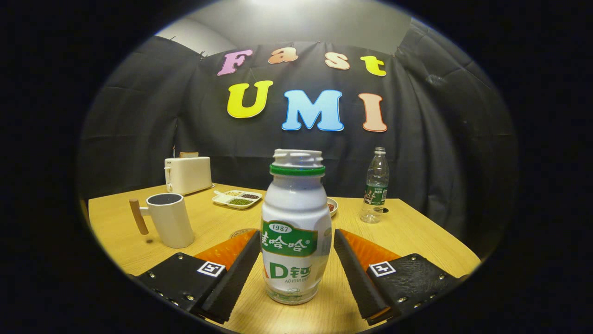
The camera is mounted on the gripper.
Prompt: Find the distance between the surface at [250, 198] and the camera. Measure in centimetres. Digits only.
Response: 48.6

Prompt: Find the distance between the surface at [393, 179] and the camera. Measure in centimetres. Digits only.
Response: 73.4

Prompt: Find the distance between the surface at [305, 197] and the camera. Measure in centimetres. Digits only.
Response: 10.4

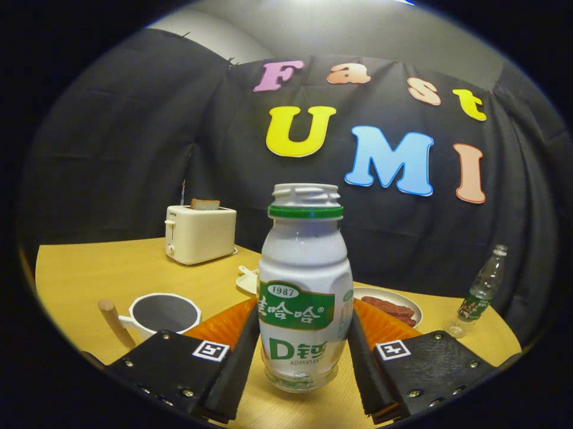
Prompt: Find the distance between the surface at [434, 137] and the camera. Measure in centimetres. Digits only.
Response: 54.6

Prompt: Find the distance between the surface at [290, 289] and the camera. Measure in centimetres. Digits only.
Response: 8.4

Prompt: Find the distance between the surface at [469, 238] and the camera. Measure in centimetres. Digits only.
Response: 49.0

